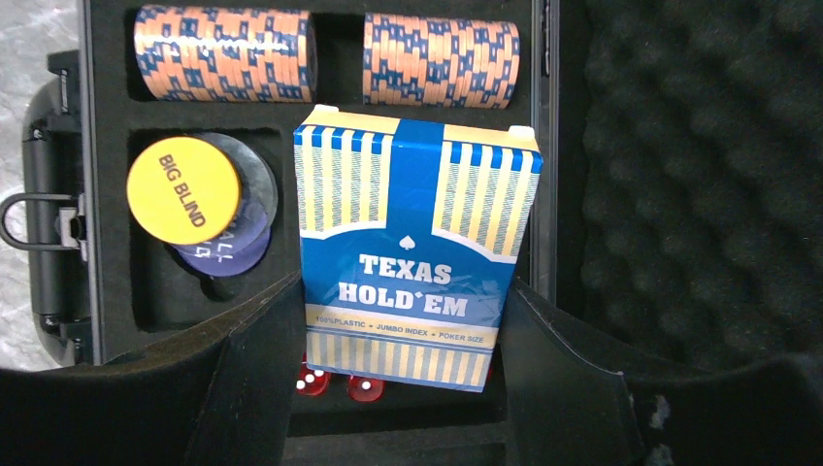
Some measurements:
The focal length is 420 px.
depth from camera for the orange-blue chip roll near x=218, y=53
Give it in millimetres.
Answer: Around 171 millimetres.
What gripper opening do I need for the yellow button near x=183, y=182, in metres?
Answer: Around 0.048 metres across.
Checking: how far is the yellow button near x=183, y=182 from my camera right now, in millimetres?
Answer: Depth: 186 millimetres.
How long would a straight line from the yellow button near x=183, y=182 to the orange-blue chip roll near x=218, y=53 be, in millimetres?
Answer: They're about 57 millimetres apart.
